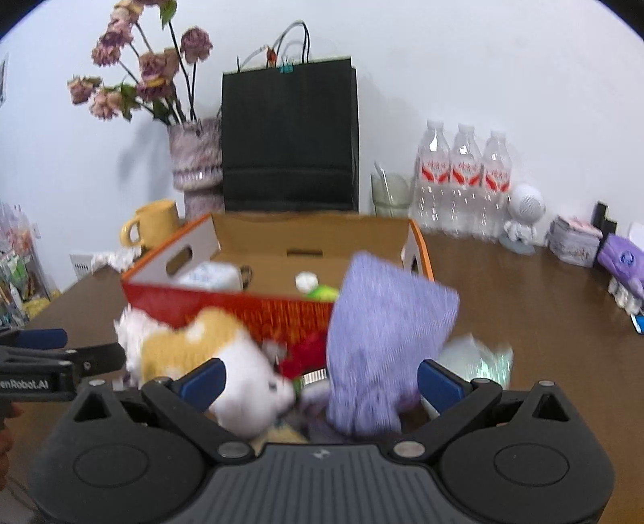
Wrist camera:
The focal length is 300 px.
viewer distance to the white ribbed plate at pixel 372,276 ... White ribbed plate not found
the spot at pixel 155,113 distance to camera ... 46.5 centimetres
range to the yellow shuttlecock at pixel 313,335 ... No yellow shuttlecock in view
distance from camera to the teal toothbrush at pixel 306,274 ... Not in this picture
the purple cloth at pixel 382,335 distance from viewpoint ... 20.5 centimetres
